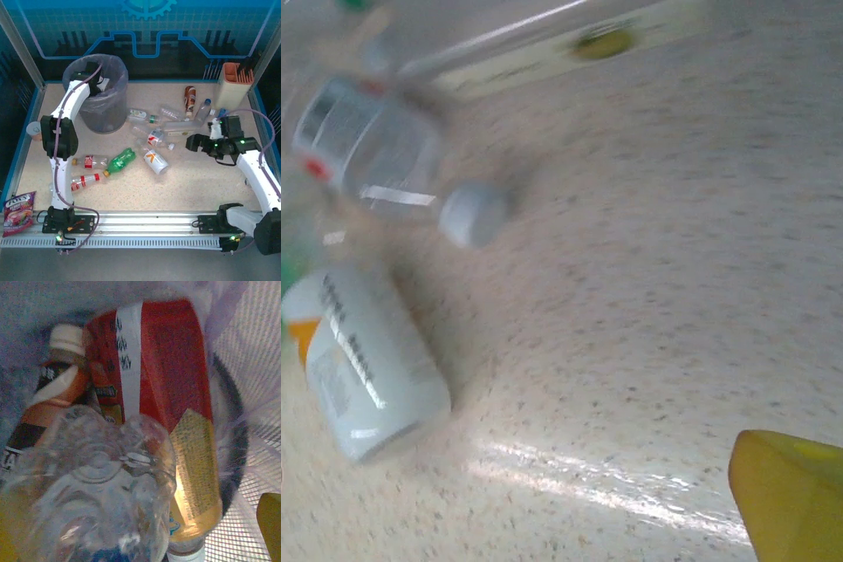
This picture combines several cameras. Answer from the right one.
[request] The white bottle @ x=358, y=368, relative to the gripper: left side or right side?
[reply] Left.
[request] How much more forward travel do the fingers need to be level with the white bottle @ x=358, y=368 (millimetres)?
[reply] 120 mm.
